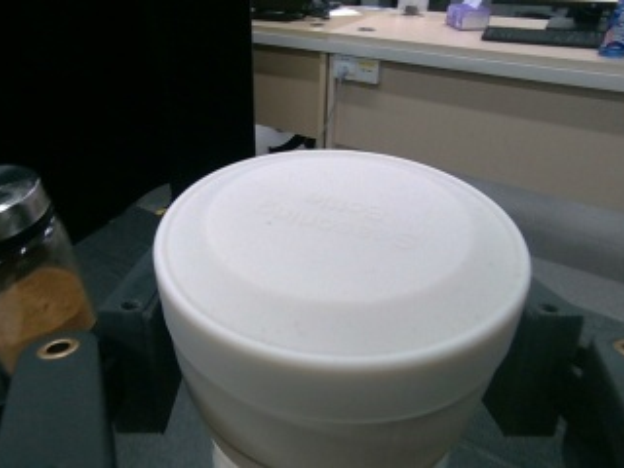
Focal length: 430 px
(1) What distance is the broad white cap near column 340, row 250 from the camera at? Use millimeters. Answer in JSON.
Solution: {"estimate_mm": 69}
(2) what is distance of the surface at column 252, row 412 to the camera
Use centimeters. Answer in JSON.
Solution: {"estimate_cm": 6.1}
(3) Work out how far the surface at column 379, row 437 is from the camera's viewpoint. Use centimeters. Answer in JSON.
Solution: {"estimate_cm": 6.1}
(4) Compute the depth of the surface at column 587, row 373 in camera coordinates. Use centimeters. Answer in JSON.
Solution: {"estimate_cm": 6.9}
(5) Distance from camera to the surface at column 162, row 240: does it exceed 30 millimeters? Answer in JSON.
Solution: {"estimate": true}
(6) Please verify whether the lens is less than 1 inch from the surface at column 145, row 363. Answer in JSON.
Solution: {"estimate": false}
